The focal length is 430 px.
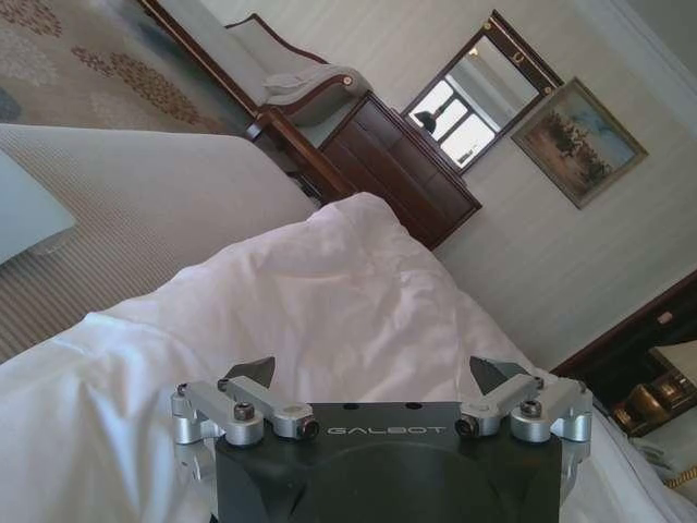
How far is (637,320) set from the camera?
3.391m

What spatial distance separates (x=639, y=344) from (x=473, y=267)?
1.430 meters

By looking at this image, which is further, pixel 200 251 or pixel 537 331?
pixel 537 331

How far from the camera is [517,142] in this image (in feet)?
10.938

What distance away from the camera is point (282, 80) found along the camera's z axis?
297.6cm

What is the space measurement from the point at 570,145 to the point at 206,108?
105.79 inches

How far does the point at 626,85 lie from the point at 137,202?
3545 millimetres

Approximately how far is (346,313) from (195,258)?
32.2 cm

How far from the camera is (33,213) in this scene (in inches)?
21.29

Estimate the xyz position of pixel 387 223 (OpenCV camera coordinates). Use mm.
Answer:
(129, -156, 1515)

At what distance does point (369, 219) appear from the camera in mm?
1369

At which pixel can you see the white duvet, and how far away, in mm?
[328,306], 696 mm

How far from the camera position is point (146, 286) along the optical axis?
2.244 ft

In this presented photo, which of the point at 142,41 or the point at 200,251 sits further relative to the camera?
the point at 142,41

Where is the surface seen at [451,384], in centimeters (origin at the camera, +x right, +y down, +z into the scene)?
(20.4, 23.4, 86.8)

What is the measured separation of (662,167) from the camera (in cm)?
320.3

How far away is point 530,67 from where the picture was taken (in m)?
3.148

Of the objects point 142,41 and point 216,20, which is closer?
point 142,41
